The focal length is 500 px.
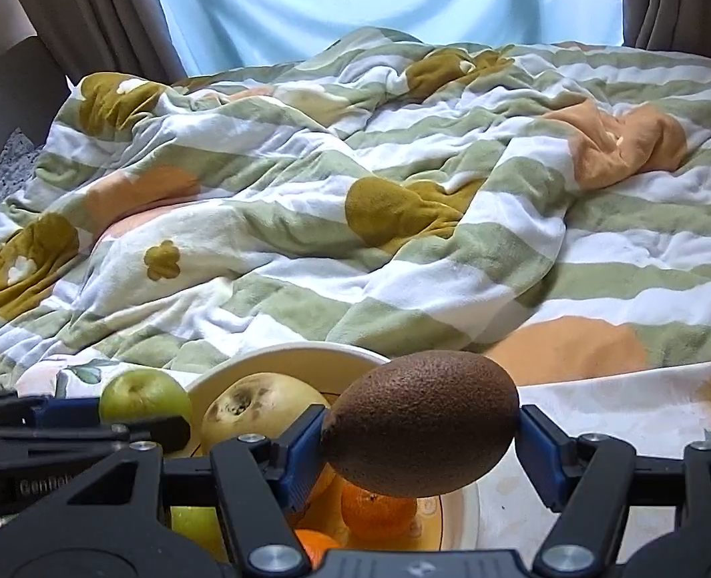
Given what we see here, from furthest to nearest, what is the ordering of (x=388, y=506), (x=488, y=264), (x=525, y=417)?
1. (x=488, y=264)
2. (x=388, y=506)
3. (x=525, y=417)

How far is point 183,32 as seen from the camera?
51.00 inches

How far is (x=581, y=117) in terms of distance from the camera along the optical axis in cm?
63.9

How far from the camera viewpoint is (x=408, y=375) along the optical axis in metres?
0.12

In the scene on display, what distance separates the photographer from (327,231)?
637mm

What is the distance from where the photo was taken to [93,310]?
0.68 meters

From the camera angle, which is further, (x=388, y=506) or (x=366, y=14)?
(x=366, y=14)

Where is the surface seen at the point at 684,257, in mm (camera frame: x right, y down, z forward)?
(378, -38, 484)

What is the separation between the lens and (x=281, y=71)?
114.8 cm

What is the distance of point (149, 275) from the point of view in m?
0.68

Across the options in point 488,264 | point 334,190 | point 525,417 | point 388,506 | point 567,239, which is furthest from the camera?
point 334,190

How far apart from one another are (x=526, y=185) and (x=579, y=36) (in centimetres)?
83.7

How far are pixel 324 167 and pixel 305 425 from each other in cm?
61.7

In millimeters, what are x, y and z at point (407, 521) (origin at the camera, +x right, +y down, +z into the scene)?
(21, 104, 205)

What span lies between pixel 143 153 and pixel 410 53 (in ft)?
1.87

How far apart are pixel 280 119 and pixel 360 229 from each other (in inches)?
12.55

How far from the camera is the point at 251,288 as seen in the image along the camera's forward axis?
640 millimetres

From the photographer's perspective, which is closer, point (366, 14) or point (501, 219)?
point (501, 219)

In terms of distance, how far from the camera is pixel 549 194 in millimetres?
564

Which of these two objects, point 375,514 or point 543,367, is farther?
point 543,367

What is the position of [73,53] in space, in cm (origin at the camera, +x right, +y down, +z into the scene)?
(-89.7, -71.8, 123.4)

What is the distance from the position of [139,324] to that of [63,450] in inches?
21.48

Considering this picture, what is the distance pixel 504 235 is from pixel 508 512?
0.34m
